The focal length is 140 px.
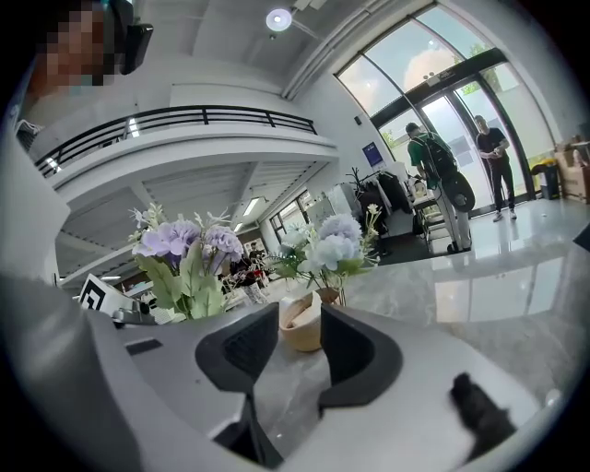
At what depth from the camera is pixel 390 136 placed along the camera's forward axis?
2.41 metres

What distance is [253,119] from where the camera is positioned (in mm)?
2314

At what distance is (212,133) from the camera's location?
4.835 feet

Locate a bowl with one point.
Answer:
[301,323]

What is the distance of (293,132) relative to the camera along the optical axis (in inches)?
92.64

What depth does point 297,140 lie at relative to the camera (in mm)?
2463

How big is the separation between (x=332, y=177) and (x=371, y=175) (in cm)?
111.2

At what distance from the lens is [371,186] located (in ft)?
8.33

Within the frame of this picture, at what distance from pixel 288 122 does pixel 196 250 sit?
3.87 metres

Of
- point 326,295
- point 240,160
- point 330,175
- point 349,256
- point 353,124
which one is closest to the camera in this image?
point 349,256

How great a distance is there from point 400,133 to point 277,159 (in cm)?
279.4

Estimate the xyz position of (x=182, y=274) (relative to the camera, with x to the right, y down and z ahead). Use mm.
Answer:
(-140, 47, 137)

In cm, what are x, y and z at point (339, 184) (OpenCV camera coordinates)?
(98.5, -118.2, 304.6)

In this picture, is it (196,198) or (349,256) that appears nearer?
(349,256)

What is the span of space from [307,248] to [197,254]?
15.7cm

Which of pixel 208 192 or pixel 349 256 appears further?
pixel 208 192

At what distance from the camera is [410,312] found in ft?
0.90

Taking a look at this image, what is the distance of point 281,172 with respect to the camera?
11.732 ft
